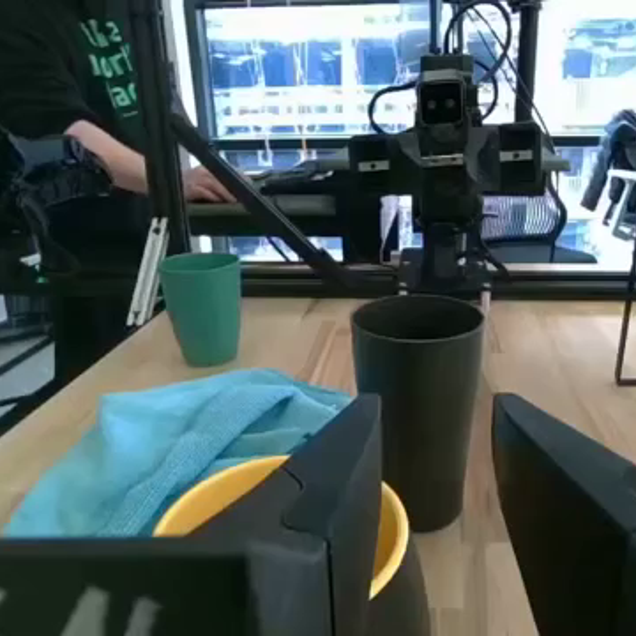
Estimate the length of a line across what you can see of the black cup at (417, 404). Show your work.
Real size ≈ 14.5 cm
Endpoints: (417, 295), (417, 530)
Size in pixels = 530 − 295 = 235 px
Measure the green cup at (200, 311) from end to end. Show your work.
Real size ≈ 11.6 cm
Endpoints: (199, 255), (202, 365)
Size in pixels = √((202 − 199)² + (365 − 255)²) = 110 px
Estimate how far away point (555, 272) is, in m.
0.832
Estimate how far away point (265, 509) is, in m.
0.062
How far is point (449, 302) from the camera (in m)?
0.349
